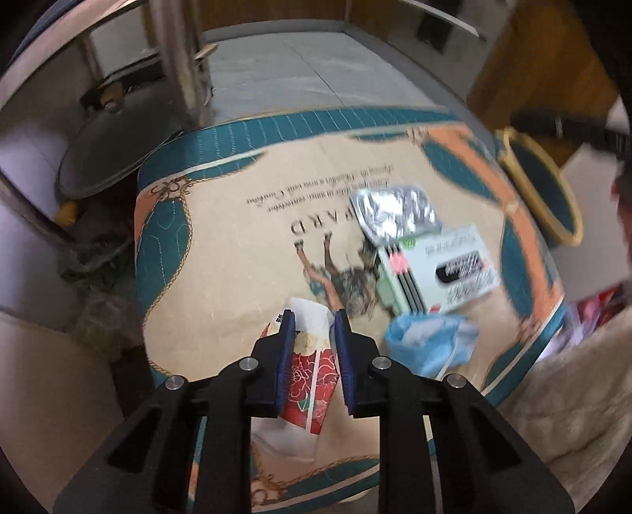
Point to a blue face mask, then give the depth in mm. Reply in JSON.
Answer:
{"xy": [430, 344], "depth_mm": 147}

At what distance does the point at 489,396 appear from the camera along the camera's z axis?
16.6cm

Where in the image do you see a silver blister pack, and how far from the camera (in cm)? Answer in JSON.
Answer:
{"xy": [395, 214], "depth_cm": 22.7}

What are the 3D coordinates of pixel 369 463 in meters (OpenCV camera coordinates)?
(0.045, 0.163, 0.140)

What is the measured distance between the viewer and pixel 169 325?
171 mm

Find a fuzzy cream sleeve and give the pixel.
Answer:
(572, 395)

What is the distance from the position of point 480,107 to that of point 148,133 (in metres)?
0.93

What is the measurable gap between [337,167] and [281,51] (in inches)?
42.06

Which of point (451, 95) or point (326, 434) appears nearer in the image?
point (326, 434)

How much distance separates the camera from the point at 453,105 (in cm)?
67.6

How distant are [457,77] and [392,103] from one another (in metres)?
0.30

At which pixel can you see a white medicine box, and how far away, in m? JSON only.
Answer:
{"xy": [439, 269], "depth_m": 0.194}

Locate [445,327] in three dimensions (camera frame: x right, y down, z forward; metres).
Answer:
(0.098, 0.050, 0.156)

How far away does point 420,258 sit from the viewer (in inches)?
7.75

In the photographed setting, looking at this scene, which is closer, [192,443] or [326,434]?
[192,443]

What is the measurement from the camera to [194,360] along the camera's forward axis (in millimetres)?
163

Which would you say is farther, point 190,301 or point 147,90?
point 147,90

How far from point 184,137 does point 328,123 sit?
17.9 cm

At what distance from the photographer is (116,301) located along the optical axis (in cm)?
30.8

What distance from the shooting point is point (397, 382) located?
68 millimetres

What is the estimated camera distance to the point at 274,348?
0.09m
